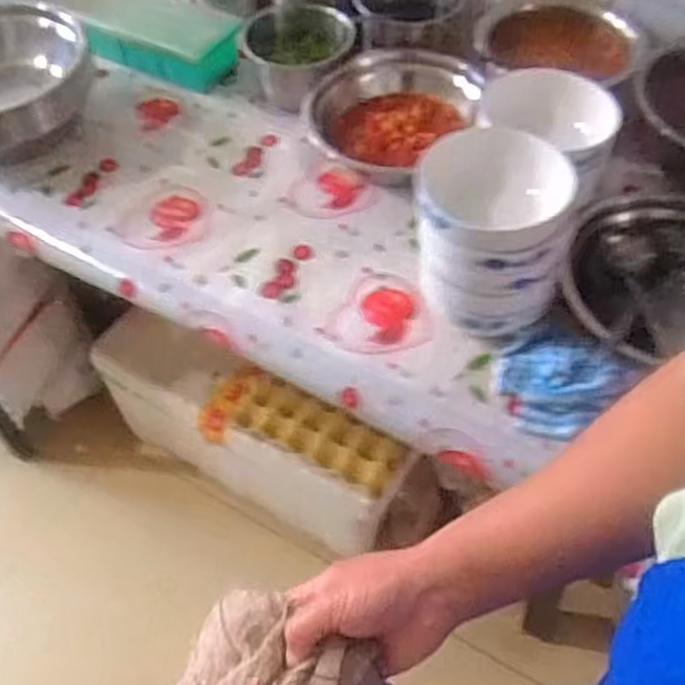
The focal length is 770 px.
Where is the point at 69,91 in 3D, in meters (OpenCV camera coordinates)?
(-0.368, -0.341, 1.031)

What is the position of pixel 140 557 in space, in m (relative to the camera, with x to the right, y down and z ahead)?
(-0.389, 0.411, 1.525)

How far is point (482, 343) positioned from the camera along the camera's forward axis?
0.82 meters

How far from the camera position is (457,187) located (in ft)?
2.51

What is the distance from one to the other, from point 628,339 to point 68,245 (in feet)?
2.18

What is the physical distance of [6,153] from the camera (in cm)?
97.9

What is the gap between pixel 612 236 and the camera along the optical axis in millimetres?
837

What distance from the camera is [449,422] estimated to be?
30.85 inches

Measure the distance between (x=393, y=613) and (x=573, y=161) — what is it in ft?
1.66

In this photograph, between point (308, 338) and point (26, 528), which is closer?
point (308, 338)

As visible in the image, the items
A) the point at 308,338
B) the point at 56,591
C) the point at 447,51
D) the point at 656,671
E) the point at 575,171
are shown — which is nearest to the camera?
the point at 656,671

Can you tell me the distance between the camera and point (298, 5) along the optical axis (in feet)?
3.45

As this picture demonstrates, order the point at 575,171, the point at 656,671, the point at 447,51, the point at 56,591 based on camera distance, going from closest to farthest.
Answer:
the point at 656,671 → the point at 575,171 → the point at 447,51 → the point at 56,591

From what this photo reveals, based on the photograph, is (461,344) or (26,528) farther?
(26,528)

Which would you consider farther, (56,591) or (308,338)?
(56,591)

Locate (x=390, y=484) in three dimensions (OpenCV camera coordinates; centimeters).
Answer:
(7.6, 21.6, 120.0)

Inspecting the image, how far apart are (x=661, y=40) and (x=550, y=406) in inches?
19.75

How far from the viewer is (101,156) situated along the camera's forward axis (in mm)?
1019

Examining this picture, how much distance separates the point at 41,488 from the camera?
1576 mm

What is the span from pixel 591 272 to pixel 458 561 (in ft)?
1.47

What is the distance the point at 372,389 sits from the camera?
81.2 cm

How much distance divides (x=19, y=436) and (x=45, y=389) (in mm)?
126

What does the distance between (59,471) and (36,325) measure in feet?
1.12
